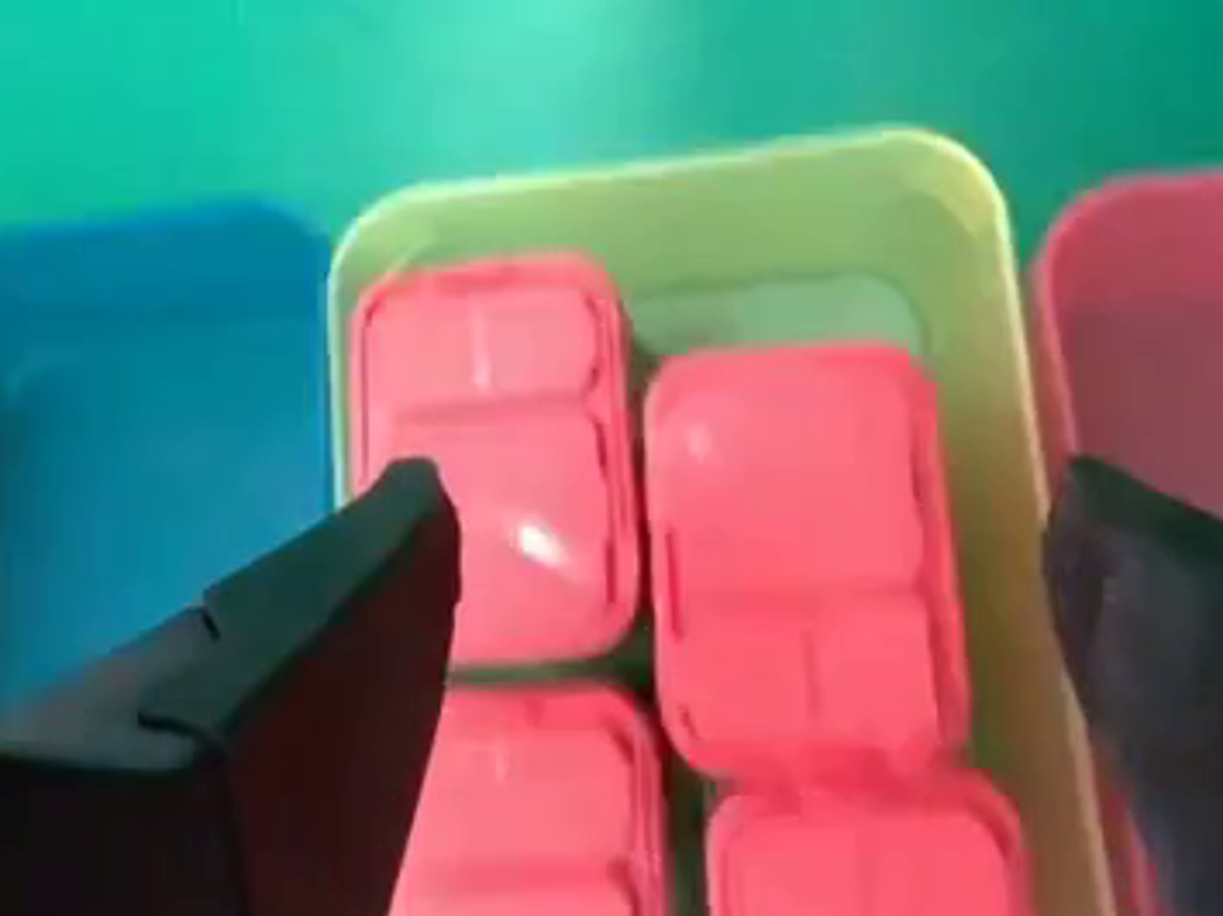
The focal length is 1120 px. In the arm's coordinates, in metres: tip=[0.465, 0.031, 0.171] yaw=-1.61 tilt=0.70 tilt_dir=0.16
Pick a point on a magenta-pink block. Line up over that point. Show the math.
Magenta-pink block: at (814, 687)
Spot straight below the gripper: (785, 588)
Gap right in the image ≈ 0.004 m
Gap up in the image ≈ -0.014 m
Image right, in the arm's axes = (cos(yaw), sin(yaw)) = (cos(-1.61), sin(-1.61)) = (-0.039, -0.999)
Image up, in the arm's axes = (-sin(yaw), cos(yaw)) = (0.999, -0.039)
Move = gap right * image right + gap up * image up = 0.004 * (-0.039, -0.999) + (-0.014) * (0.999, -0.039) = (-0.014, -0.003) m
Goal = tip + move = (0.465, 0.031) + (-0.014, -0.003) = (0.451, 0.028) m
Distance to move = sqrt((-0.014)^2 + (-0.003)^2) = 0.014 m
Already lined up (within 0.02 m)? 0.014 < 0.02, so yes
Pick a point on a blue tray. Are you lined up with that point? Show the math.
Blue tray: at (32, 435)
Spot straight below the gripper: (785, 588)
Gap right in the image ≈ -0.191 m
Gap up in the image ≈ 0.048 m
Image right, in the arm's axes = (cos(yaw), sin(yaw)) = (cos(-1.61), sin(-1.61)) = (-0.039, -0.999)
Image up, in the arm's axes = (-sin(yaw), cos(yaw)) = (0.999, -0.039)
Move = gap right * image right + gap up * image up = -0.191 * (-0.039, -0.999) + 0.048 * (0.999, -0.039) = (0.055, 0.189) m
Goal = tip + move = (0.465, 0.031) + (0.055, 0.189) = (0.520, 0.220) m
Distance to move = sqrt(0.055^2 + 0.189^2) = 0.197 m
Lined up (within 0.02 m)? 0.197 >= 0.02, so no
